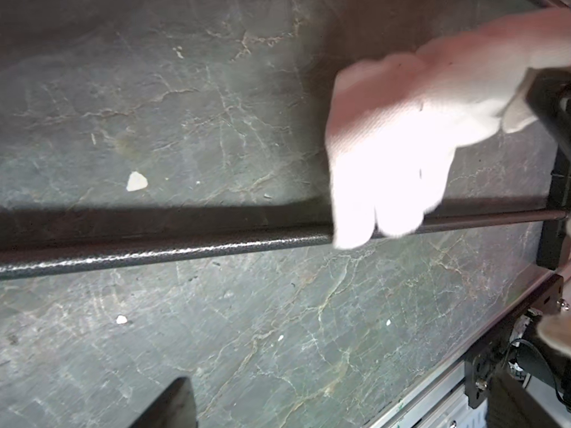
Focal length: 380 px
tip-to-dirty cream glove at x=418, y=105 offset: right by 3.9 centimeters, then up by 3.4 centimeters, then forward by 12.3 centimeters
